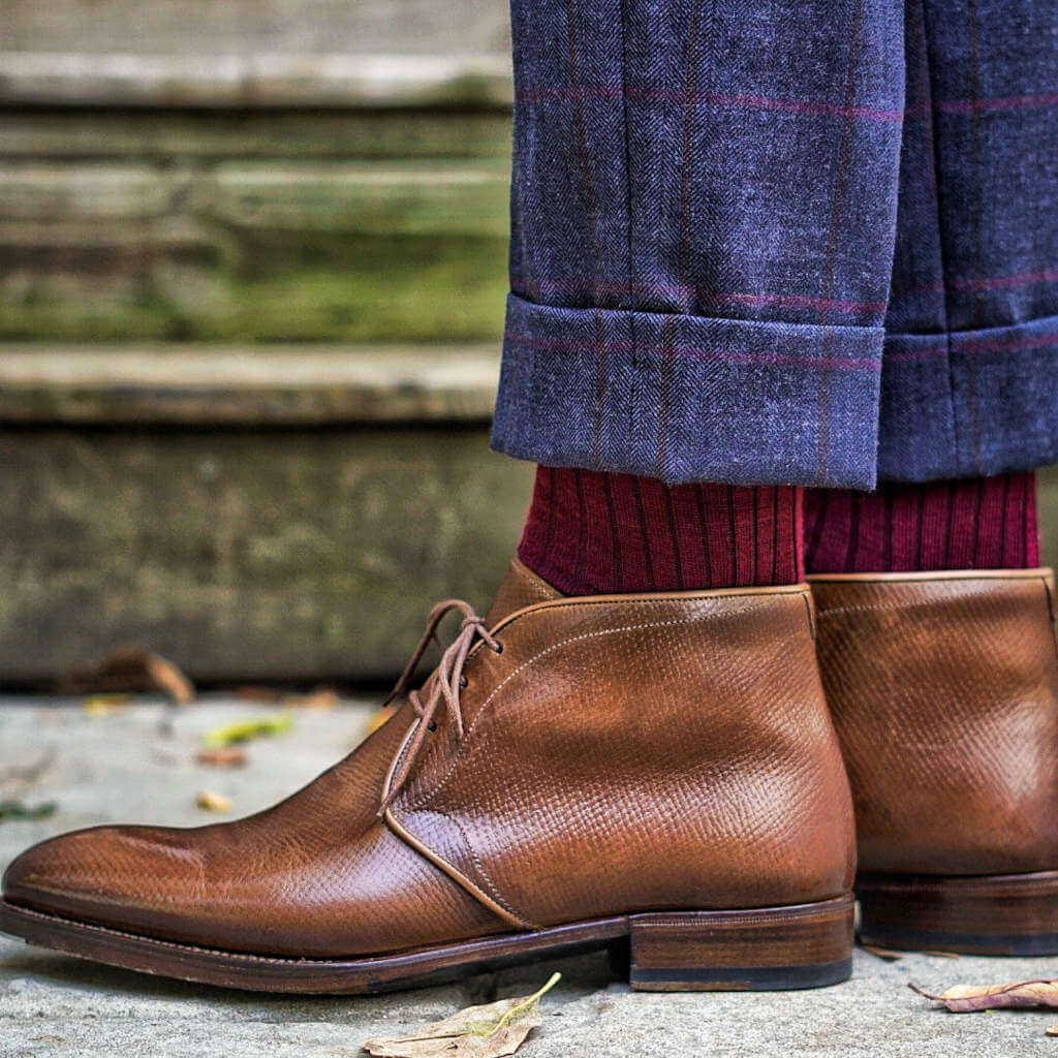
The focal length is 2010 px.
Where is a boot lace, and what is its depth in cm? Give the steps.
Pixel: (438, 684)
Endpoints: (381, 814), (468, 603)
Span in pixels = sqrt((468 - 381)^2 + (814 - 603)^2) = 228 px
Physical span: about 8.0 cm
Depth = focal length * physical span / span in pixels = 2010 * 8.0 / 228 = 70.5 cm
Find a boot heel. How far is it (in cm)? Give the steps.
Pixel: (743, 948)
Endpoints: (632, 957), (850, 941)
Span in pixels = sqrt((850 - 632)^2 + (957 - 941)^2) = 219 px
Physical span: about 7.5 cm
Depth = focal length * physical span / span in pixels = 2010 * 7.5 / 219 = 68.8 cm
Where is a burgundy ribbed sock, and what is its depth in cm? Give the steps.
Pixel: (658, 534)
Endpoints: (525, 528), (800, 538)
Span in pixels = sqrt((800 - 525)^2 + (538 - 528)^2) = 275 px
Physical span: about 9.5 cm
Depth = focal length * physical span / span in pixels = 2010 * 9.5 / 275 = 69.4 cm
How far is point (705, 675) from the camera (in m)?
0.685
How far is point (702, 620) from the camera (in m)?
0.684
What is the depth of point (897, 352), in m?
0.748
